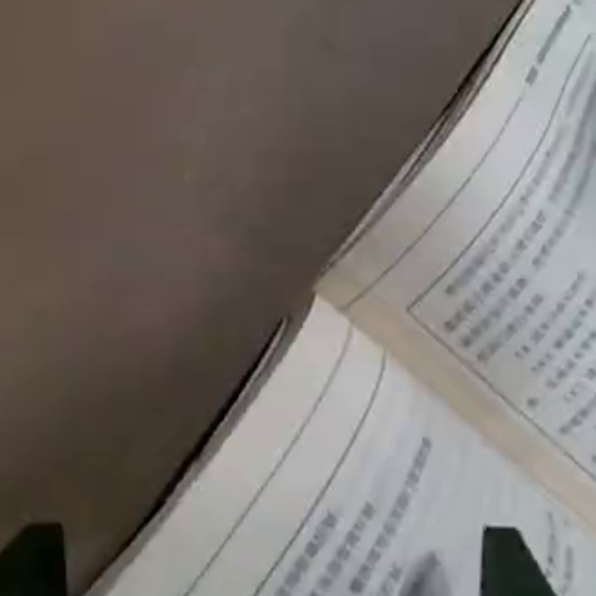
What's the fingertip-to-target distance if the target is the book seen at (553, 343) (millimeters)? 96 millimeters
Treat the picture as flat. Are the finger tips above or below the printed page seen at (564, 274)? Below
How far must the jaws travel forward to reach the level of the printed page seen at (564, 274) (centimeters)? 5 centimeters
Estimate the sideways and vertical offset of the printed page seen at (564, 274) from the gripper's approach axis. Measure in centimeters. Right by 8 centimeters; up by 5 centimeters
